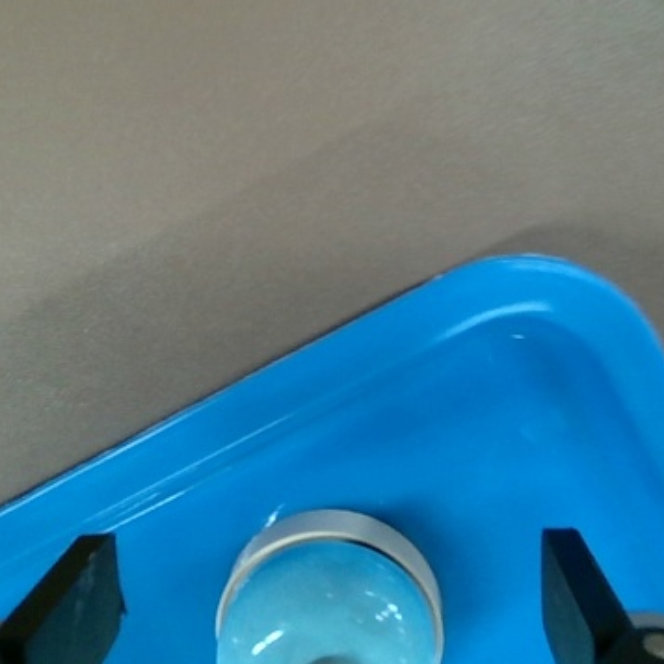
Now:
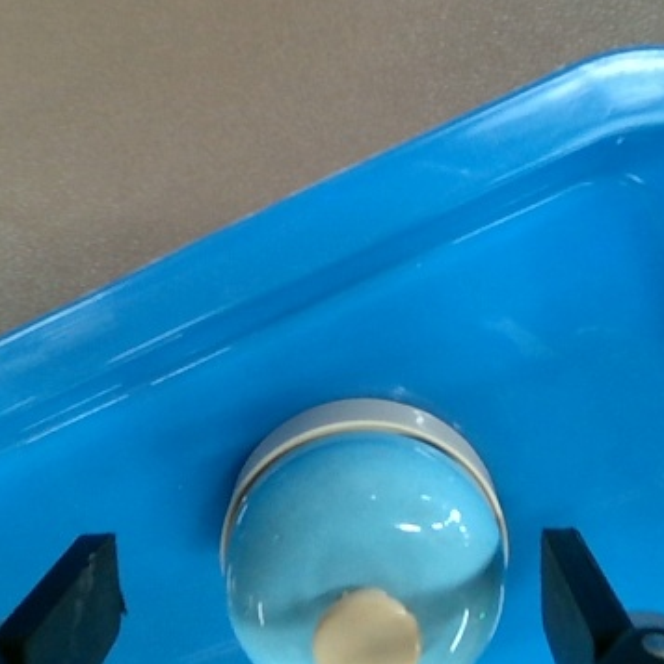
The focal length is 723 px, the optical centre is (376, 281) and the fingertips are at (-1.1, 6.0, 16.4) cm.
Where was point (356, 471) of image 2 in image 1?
[316, 574]
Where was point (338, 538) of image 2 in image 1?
[301, 627]
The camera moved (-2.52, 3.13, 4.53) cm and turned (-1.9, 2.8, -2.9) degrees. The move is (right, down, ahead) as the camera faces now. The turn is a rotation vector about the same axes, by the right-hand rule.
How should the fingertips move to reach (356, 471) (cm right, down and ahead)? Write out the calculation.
Same point in image 1: (316, 574)
Lens distortion: small
Without the rotation = (316, 574) rotated by (1.9, -2.8, 2.9) degrees = (267, 544)
Parallax in x = 267 - 356 = -89 px
Pixels from centre = 267 - 376 = -109 px
Depth = (focal length · move right - pixels from centre · move ahead) / parallax = (723 · (-2.52) - (-109) · 4.53) / (-89) = (-1821.96 - (-493.77)) / (-89) = -1328.19 / (-89) = 14.9 cm
Right of the camera = (x - centre x) · depth / focal length = (356 - 376) · 14.9 / 723 = -0.4 cm
Down from the camera = (y - centre y) · depth / focal length = (471 - 281) · 14.9 / 723 = 3.9 cm
Offset = (right, down, depth) - fingertips = (-0.4, 3.9, 14.9) - (-1.1, 6.0, 16.4) = (0.7, -2.1, -1.5) cm
Would the fingertips close on that exact spot? no
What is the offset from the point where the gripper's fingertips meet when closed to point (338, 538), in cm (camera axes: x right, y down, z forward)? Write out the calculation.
Same point in image 1: (301, 627)
Lens distortion: small
Without the rotation = (301, 627) rotated by (1.9, -2.8, 2.9) degrees = (250, 595)
Parallax in x = 250 - 338 = -88 px
Pixels from centre = 250 - 376 = -126 px
Depth = (focal length · move right - pixels from centre · move ahead) / parallax = (723 · (-2.52) - (-126) · 4.53) / (-88) = (-1821.96 - (-570.78)) / (-88) = -1251.18 / (-88) = 14.2 cm
Right of the camera = (x - centre x) · depth / focal length = (338 - 376) · 14.2 / 723 = -0.7 cm
Down from the camera = (y - centre y) · depth / focal length = (538 - 281) · 14.2 / 723 = 5.0 cm
Offset = (right, down, depth) - fingertips = (-0.7, 5.0, 14.2) - (-1.1, 6.0, 16.4) = (0.4, -1.0, -2.2) cm
Would the fingertips close on that exact spot? maybe
